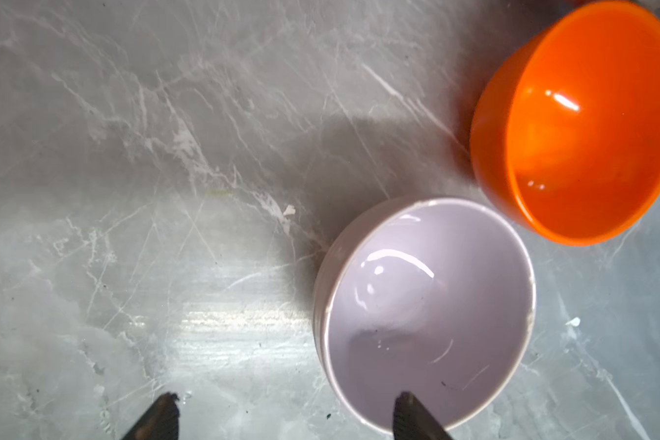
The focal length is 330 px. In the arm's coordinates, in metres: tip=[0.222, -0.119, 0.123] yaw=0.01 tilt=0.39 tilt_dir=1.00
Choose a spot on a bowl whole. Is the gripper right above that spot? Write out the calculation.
Bowl whole: at (582, 124)
Going straight down, the gripper lands at: (249, 285)
Gap right in the image ≈ 0.199 m
Gap up in the image ≈ 0.090 m
Image right, in the arm's axes = (cos(yaw), sin(yaw)) = (cos(0.01), sin(0.01)) = (1.000, 0.010)
Image up, in the arm's axes = (-sin(yaw), cos(yaw)) = (-0.010, 1.000)
Move = gap right × image right + gap up × image up = 0.199 × (1.000, 0.010) + 0.090 × (-0.010, 1.000) = (0.198, 0.092) m
New position = tip + move = (0.222, -0.119) + (0.198, 0.092) = (0.420, -0.027) m
Distance to move = √(0.198² + 0.092²) = 0.218 m
Lined up (within 0.02 m)? 0.218 ≥ 0.02, so no
